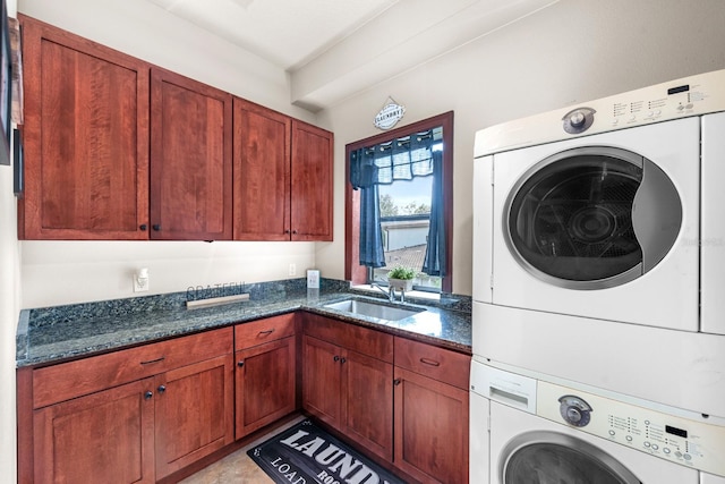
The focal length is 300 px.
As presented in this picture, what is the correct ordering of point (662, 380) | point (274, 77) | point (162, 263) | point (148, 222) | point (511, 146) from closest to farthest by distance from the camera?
point (662, 380), point (511, 146), point (148, 222), point (162, 263), point (274, 77)

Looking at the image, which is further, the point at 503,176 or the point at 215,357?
the point at 215,357

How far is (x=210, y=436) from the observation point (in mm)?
1753

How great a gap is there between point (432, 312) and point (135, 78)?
221 centimetres

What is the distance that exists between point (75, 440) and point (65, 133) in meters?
1.40

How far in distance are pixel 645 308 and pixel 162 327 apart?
2106mm

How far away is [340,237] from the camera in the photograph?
279 centimetres

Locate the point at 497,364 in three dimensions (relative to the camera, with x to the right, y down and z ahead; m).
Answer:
(0.54, 0.49, 1.21)

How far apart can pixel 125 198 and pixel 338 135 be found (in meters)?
1.75

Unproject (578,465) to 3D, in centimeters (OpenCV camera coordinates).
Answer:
(74, 76, 103)

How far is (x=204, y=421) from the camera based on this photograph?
5.68 ft

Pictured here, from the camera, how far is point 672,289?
875 mm

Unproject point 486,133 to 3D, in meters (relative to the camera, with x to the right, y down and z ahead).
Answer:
(0.51, -0.45, 1.25)

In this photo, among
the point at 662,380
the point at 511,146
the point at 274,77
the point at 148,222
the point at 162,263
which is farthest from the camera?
the point at 274,77

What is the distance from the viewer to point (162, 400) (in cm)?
157

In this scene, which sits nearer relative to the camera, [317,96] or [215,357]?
[215,357]

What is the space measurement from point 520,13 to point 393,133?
3.38ft

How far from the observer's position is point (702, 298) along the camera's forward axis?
0.84m

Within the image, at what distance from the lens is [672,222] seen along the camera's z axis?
2.90ft

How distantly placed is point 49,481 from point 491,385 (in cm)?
189

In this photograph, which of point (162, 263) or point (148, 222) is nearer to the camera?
point (148, 222)

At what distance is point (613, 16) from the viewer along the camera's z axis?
150 cm

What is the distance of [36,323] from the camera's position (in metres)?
1.61
